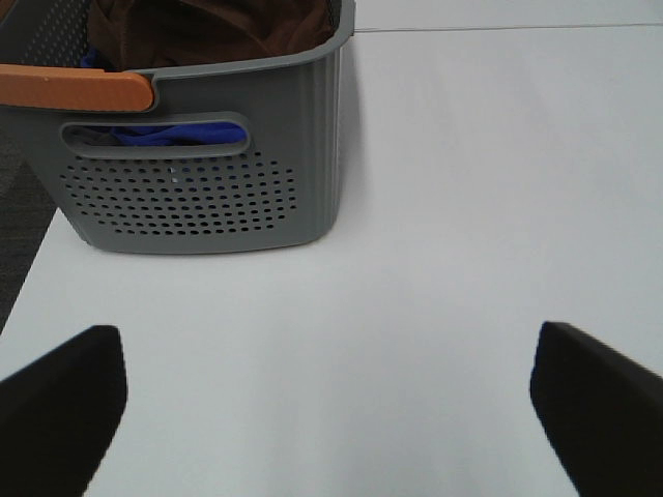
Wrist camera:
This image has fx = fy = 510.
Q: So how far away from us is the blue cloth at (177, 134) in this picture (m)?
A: ~0.348 m
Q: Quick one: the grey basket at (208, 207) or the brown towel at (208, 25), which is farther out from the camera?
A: the brown towel
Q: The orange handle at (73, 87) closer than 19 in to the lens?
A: yes
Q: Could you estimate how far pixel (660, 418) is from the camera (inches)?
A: ~3.2 in
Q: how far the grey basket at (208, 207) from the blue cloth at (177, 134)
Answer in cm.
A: ~6.8 cm
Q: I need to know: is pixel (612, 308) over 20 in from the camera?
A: no
